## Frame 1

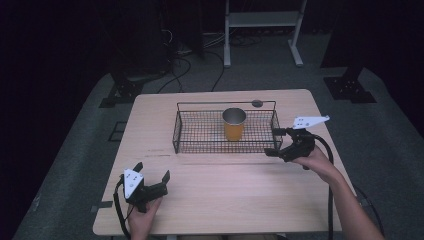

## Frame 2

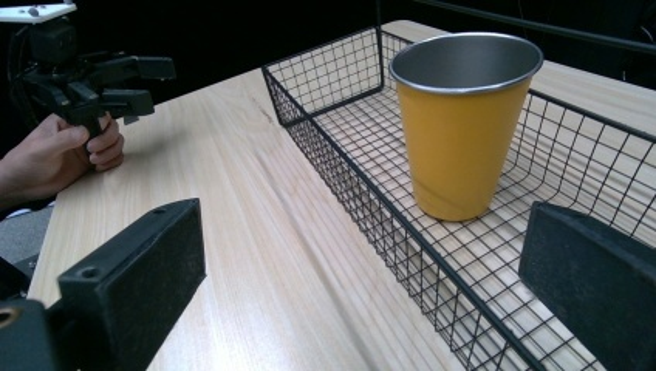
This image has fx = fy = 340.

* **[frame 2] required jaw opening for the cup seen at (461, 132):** 0.074 m
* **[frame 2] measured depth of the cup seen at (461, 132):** 0.190 m
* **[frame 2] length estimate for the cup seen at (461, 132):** 0.122 m
